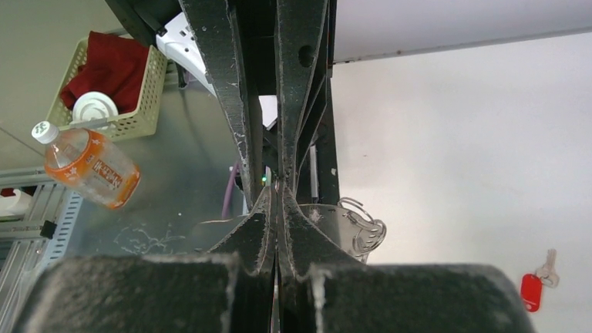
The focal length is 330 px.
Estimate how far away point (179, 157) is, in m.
0.659
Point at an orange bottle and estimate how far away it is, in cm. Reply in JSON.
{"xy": [85, 163], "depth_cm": 51.8}
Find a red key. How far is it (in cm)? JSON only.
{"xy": [533, 284], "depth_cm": 43.4}
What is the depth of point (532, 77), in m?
0.599
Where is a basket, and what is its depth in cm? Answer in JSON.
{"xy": [133, 124], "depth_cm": 66.9}
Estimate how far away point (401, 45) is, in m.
0.737
